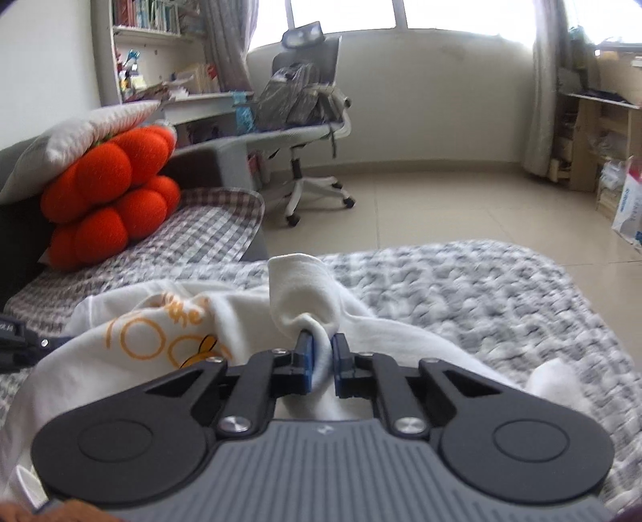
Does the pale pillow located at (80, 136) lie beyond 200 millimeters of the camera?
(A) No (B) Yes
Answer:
(B)
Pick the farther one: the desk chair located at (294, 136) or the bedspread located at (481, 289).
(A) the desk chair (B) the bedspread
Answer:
(A)
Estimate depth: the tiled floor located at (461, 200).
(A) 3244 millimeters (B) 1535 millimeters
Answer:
(B)
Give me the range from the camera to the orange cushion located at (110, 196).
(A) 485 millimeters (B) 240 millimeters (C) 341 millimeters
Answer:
(A)
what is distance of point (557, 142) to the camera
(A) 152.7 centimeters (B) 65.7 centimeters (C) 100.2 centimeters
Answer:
(A)
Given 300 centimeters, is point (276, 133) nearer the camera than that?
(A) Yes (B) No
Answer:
(A)
